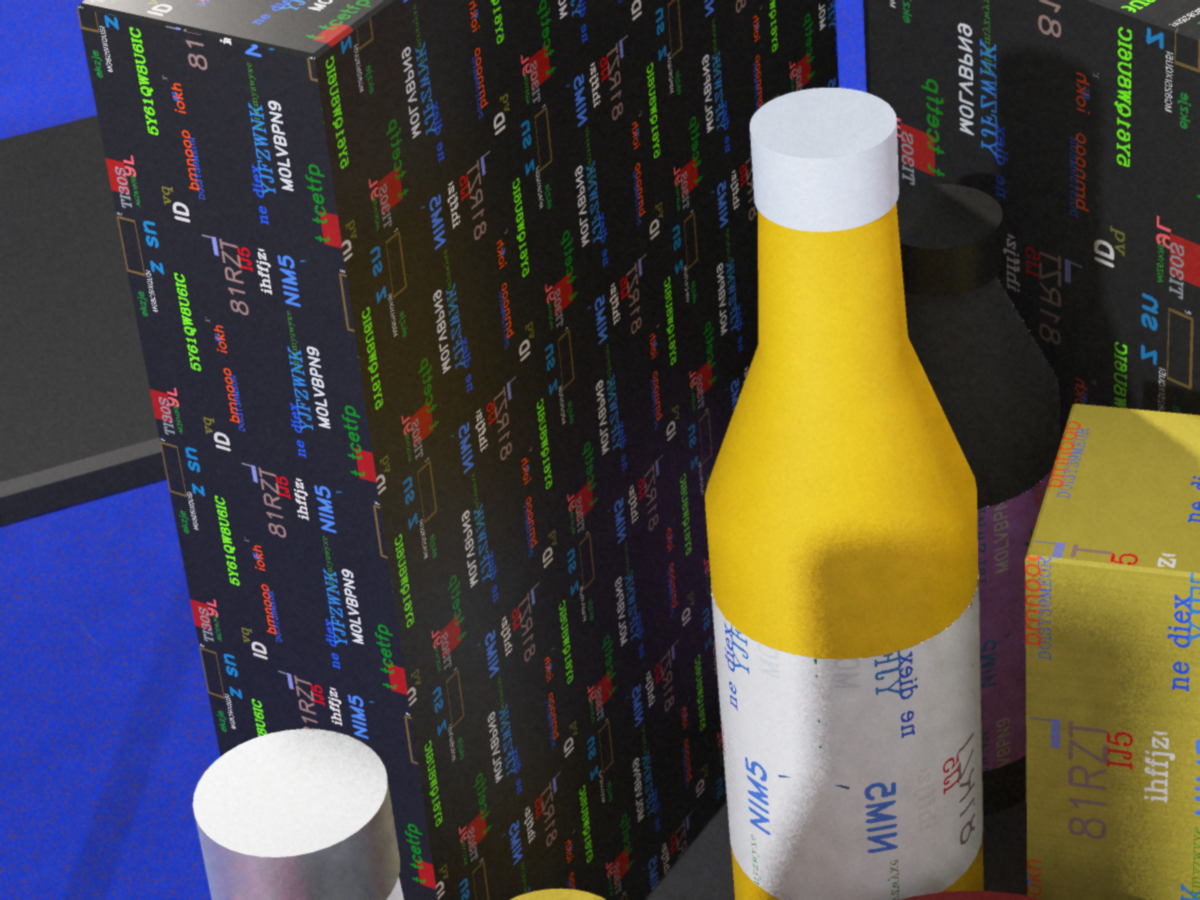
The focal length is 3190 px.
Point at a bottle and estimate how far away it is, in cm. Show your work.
Pixel: (843, 545)
Edges: (705, 498), (976, 490)
Size in pixels = sqrt((976 - 705)**2 + (498 - 490)**2) = 271 px
Physical size ~ 5.9 cm
Depth = focal length * physical size / size in pixels = 3190 * 5.9 / 271 = 69.5 cm
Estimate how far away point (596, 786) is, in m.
0.764
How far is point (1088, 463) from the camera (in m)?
0.719
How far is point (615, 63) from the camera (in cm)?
68.9
